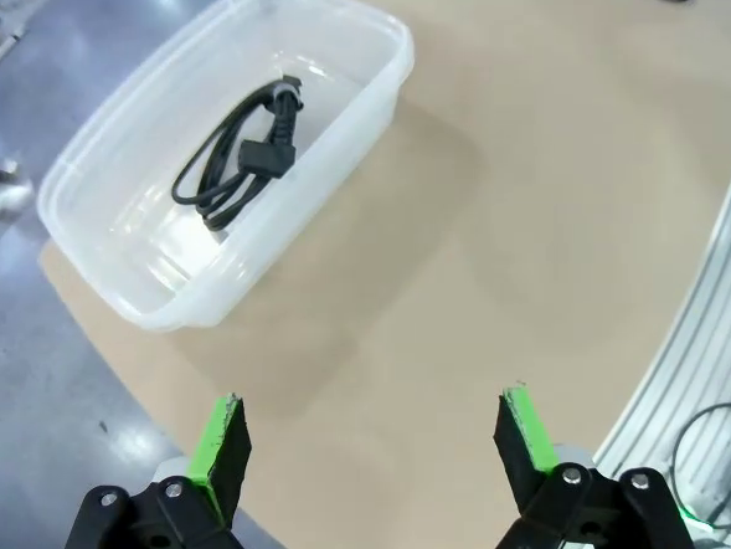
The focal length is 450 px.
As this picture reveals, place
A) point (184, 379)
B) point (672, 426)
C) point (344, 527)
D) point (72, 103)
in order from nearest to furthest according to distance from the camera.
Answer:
point (344, 527), point (184, 379), point (672, 426), point (72, 103)

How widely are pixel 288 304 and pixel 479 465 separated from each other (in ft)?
0.72

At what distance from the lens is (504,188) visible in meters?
0.42

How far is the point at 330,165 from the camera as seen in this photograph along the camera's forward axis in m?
0.37

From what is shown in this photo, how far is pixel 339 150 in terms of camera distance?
35.7 cm

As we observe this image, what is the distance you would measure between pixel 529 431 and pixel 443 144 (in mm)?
377

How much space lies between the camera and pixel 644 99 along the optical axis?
0.45 m

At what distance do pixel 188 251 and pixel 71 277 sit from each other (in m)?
0.16

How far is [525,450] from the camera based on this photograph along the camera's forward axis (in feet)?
0.34

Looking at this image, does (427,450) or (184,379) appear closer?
(427,450)

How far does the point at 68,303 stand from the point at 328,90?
1.204ft

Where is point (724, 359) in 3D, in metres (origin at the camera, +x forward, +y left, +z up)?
(0.488, -0.512, -0.116)

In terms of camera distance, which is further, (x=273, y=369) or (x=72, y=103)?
(x=72, y=103)

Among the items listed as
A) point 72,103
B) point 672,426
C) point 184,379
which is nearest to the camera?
point 184,379

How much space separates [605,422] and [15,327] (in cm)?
189.2

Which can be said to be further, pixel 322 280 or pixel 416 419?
pixel 322 280

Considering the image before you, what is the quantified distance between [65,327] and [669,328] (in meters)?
1.70

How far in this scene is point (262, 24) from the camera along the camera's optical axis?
1.389ft

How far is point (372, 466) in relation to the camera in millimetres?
357

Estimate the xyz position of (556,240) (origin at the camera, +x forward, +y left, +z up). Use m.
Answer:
(0.404, -0.183, 0.034)

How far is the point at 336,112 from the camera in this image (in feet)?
1.47

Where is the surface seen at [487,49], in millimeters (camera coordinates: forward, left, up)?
(480, -144, 271)

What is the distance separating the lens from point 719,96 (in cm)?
45.1
